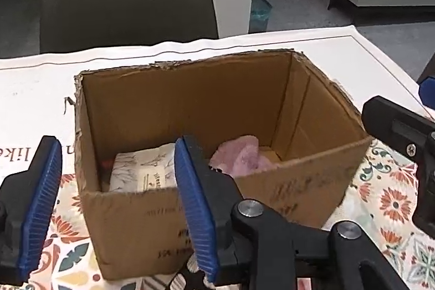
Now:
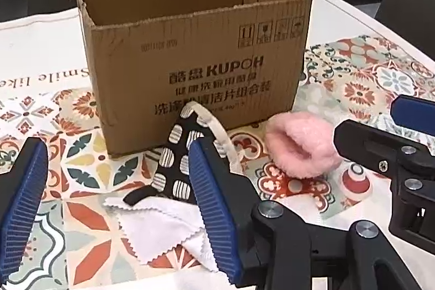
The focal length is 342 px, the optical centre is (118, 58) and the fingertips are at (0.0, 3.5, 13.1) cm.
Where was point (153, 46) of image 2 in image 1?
[162, 211]
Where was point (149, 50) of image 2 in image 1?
[156, 214]
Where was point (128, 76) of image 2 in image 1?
[128, 231]
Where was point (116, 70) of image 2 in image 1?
[112, 229]
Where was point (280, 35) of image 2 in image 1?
[324, 183]
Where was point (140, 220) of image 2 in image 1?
out of view
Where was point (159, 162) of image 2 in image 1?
out of view
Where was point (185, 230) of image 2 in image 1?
out of view
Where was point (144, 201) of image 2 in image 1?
out of view
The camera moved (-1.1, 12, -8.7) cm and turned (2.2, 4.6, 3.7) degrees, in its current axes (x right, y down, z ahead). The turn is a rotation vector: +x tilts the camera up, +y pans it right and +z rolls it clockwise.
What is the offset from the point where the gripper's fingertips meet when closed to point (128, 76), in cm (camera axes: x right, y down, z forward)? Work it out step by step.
Match in image 1: (128, 231)
Lens distortion: too large to triangulate
Estimated depth: about 30.7 cm
Right of the camera = (x - centre x) * depth / focal length = (128 - 118) * 30.7 / 342 = 0.9 cm
Down from the camera = (y - centre y) * depth / focal length = (76 - 58) * 30.7 / 342 = 1.6 cm
From the fingertips = (right, down, depth) - fingertips = (0.9, 1.6, 30.7) - (0.0, 3.5, 13.1) = (0.9, -1.9, 17.6) cm
Would the fingertips close on that exact spot? no
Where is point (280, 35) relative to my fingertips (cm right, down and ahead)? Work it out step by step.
Match in image 1: (324, 183)
Lens distortion: too large to triangulate
Estimated depth: about 31.7 cm
Right of the camera: about 16.4 cm
Down from the camera: about -2.3 cm
From the fingertips = (right, down, depth) - fingertips = (16.4, -2.3, 31.7) - (0.0, 3.5, 13.1) = (16.4, -5.8, 18.6) cm
Would the fingertips close on that exact spot? no
